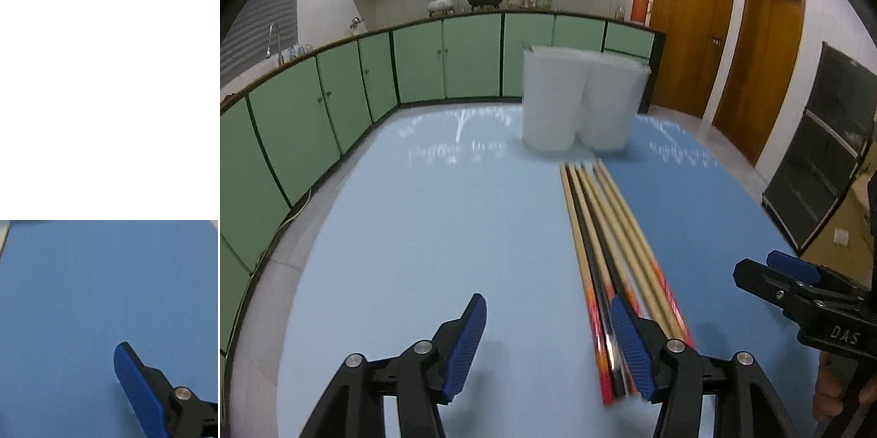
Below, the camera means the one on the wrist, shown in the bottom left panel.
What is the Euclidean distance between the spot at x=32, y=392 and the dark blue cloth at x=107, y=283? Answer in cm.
approx 10.8 centimetres
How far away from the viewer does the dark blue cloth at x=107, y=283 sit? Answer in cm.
I'd say 19.8 centimetres.
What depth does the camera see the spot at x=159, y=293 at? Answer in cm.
19.3 centimetres.
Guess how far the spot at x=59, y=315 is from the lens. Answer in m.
0.181 metres or so.
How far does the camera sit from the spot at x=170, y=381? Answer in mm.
The spot at x=170, y=381 sits about 155 millimetres away.
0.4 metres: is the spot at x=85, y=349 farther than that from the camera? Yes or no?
no
